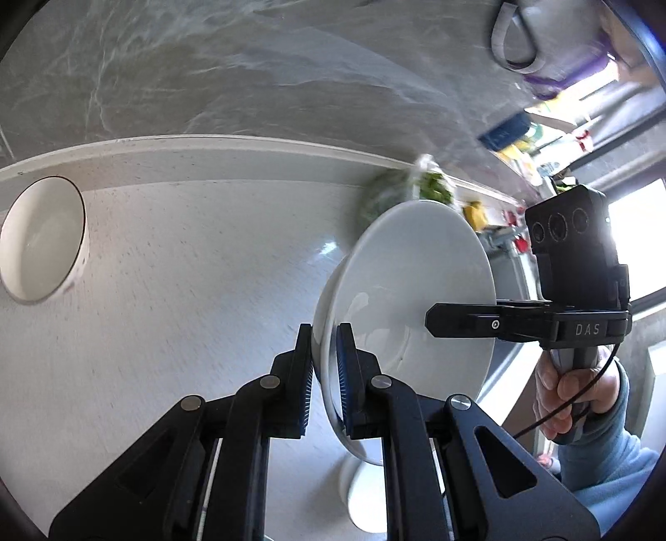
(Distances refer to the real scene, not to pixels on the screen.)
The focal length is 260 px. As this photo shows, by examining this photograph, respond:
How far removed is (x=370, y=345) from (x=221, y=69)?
0.265 m

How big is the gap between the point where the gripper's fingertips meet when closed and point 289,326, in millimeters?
145

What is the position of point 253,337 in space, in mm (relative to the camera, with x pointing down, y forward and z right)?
(58, 246, -74)

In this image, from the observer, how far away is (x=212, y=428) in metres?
0.062

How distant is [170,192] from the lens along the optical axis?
23.7cm

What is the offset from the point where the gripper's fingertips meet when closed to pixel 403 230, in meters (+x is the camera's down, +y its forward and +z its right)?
(-0.062, 0.010, 0.043)

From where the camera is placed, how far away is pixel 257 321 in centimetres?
25.3

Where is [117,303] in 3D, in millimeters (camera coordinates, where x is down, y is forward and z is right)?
(23, 182, -197)

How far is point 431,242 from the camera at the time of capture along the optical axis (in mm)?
152

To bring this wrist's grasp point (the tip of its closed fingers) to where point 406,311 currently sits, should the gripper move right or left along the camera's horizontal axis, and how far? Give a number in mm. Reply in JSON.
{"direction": "right", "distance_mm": 52}

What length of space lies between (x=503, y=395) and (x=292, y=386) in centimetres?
76.2

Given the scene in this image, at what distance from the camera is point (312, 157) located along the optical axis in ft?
1.029

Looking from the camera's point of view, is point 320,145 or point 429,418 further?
point 320,145

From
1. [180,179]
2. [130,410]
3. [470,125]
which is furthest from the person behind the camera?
[470,125]

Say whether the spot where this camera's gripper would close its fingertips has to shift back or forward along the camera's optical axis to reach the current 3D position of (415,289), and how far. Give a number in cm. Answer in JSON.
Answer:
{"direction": "forward", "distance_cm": 3.4}

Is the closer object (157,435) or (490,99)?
(157,435)

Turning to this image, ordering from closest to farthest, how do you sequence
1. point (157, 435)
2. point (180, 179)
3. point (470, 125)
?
point (157, 435)
point (180, 179)
point (470, 125)

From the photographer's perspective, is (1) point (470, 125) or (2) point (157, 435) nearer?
(2) point (157, 435)

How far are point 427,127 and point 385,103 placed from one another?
0.102 m

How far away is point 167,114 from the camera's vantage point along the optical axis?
0.185m

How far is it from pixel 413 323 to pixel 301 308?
14.3cm

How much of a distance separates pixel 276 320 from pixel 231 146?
20.1 cm

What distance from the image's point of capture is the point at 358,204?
387 millimetres

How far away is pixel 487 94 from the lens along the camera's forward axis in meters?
0.263

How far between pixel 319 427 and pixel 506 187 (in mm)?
823

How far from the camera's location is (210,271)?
24.1 cm

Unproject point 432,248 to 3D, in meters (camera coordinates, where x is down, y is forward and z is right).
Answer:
(-0.020, 0.155, 0.066)
